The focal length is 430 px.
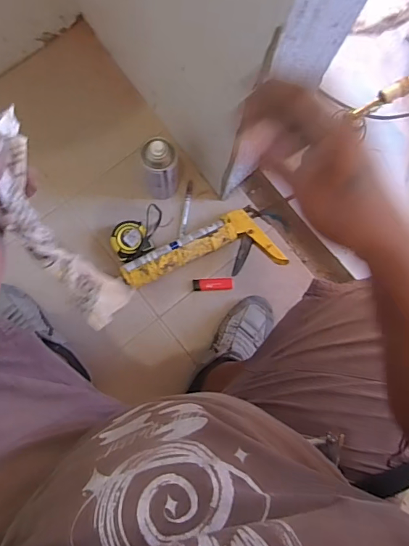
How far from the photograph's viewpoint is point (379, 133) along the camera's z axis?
33.89 inches

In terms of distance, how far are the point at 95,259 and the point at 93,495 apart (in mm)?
598

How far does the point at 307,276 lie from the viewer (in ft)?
2.786

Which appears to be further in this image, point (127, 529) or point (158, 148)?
point (158, 148)

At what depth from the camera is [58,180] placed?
875 mm

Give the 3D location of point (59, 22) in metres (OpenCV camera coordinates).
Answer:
(-0.289, -0.500, 0.878)

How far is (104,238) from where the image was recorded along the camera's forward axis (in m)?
0.860

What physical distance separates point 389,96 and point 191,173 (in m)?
0.386

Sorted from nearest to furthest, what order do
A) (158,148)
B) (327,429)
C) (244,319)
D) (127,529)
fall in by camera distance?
(127,529)
(327,429)
(158,148)
(244,319)

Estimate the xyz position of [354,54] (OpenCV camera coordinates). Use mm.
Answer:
(314, -456, 905)

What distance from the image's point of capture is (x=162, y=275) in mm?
821

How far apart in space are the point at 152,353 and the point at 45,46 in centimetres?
66.7

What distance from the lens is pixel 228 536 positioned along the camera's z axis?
25.9 centimetres

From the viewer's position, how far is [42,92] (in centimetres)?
88.6

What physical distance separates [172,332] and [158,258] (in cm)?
15.1

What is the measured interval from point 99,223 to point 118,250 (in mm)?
83

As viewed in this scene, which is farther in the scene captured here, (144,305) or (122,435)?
(144,305)

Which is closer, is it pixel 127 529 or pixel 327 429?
pixel 127 529

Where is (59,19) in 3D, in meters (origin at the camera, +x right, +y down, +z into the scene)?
(-0.287, -0.503, 0.872)

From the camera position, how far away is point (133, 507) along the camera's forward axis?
300 mm

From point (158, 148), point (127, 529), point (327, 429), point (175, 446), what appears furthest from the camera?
point (158, 148)

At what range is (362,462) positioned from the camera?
459 mm

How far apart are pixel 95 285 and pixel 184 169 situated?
1.817 ft
